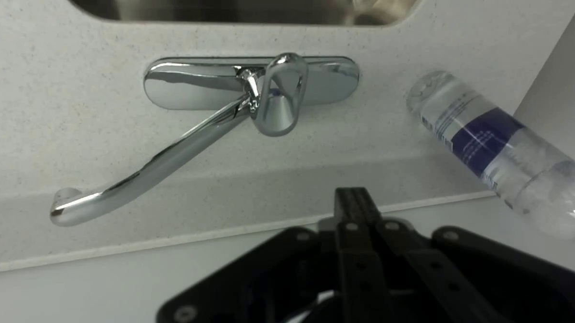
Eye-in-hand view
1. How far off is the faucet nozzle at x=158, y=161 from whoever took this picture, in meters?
0.318 meters
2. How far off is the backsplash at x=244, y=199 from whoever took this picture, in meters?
0.460 meters
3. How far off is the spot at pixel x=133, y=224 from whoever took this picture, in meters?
0.408 meters
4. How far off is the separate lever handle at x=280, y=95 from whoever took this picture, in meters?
0.306 meters
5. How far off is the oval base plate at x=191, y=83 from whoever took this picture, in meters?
0.388 meters
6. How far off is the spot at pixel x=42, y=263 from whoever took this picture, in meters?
0.365 meters
